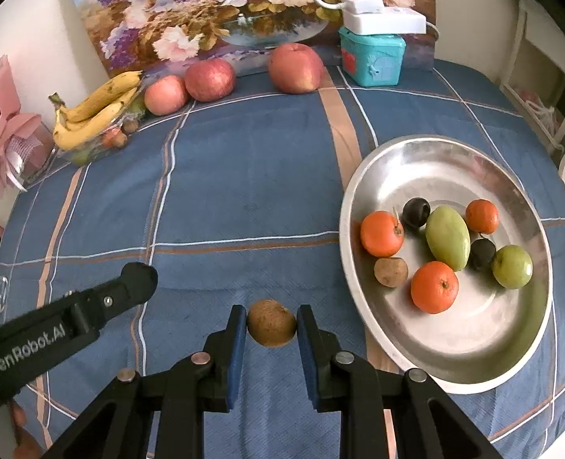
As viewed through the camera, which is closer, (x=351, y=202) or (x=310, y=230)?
(x=351, y=202)

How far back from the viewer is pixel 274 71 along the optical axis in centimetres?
28.1

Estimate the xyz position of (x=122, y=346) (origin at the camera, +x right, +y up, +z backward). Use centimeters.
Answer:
(-15.7, -11.2, -18.2)

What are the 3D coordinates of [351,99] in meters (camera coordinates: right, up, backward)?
(0.093, 0.175, -0.285)

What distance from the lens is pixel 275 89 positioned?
323mm

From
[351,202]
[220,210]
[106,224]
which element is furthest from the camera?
[106,224]

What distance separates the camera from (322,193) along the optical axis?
22.5 cm

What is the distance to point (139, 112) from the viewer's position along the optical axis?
1.059 feet

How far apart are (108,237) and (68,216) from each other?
0.140m

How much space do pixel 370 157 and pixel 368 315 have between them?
133 millimetres

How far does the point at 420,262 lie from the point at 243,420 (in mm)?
195

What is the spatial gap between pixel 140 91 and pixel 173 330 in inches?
14.54

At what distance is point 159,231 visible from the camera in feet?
0.770

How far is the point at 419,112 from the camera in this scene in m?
0.265

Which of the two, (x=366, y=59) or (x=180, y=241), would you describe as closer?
(x=180, y=241)

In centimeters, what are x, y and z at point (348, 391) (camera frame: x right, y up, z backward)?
(2.2, -5.1, -6.3)

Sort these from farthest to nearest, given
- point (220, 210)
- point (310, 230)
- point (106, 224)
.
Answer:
point (106, 224) > point (220, 210) > point (310, 230)

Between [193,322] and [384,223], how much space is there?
6.83 inches

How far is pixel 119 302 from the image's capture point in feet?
0.326

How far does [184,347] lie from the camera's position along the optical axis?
178mm

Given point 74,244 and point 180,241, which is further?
point 74,244

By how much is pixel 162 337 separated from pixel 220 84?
33.3cm

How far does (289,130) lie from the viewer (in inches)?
10.43
